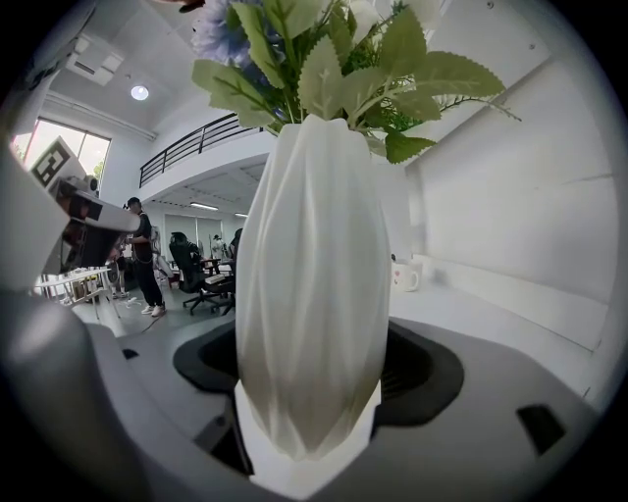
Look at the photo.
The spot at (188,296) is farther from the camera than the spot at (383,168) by 1069 mm.
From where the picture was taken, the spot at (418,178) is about 613 mm away.
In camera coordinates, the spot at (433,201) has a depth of 534 mm.
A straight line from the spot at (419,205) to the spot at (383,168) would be 268 mm long.
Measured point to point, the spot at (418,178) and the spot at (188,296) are 2689 mm apart.
